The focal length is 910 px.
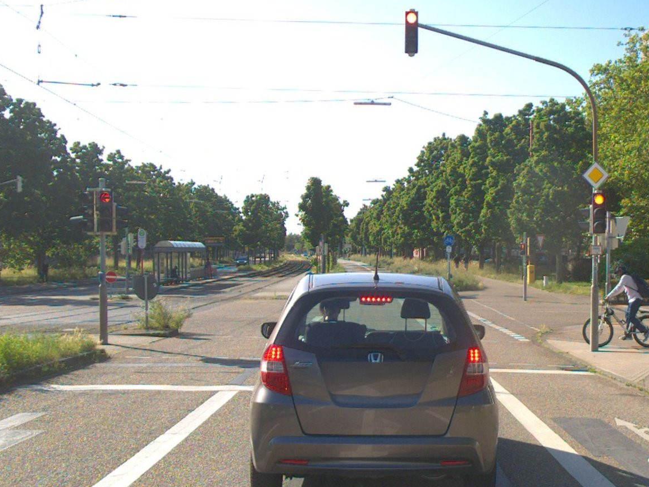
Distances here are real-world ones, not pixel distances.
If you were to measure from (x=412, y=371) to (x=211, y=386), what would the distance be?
7.17 meters

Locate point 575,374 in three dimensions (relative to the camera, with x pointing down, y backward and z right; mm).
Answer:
(2020, -14346, 4065)

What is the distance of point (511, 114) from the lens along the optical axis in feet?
220

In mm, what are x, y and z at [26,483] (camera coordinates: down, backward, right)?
(1676, -6793, -2169)

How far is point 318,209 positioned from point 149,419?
154 feet

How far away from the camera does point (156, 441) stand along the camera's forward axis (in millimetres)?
8471

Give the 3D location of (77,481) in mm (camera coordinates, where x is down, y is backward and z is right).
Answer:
(1679, -6844, -1823)

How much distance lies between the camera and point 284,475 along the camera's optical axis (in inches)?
215

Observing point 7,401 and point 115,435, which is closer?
point 115,435

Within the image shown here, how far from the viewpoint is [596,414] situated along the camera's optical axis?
401 inches

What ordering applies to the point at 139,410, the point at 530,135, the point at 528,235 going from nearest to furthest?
the point at 139,410
the point at 528,235
the point at 530,135

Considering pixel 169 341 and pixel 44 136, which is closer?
pixel 169 341

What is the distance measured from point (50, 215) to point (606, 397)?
236 feet

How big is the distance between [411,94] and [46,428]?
47.8 ft

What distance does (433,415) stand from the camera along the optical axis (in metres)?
5.63

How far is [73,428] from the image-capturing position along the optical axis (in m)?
9.08

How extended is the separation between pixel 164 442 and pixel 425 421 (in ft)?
11.4

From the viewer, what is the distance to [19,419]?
31.7ft

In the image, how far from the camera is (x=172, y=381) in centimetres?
1304

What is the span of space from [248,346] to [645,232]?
48.4 meters

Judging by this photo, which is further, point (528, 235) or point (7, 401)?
point (528, 235)

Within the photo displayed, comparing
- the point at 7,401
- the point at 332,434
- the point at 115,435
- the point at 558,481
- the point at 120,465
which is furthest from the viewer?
the point at 7,401

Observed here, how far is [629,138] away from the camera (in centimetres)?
5720
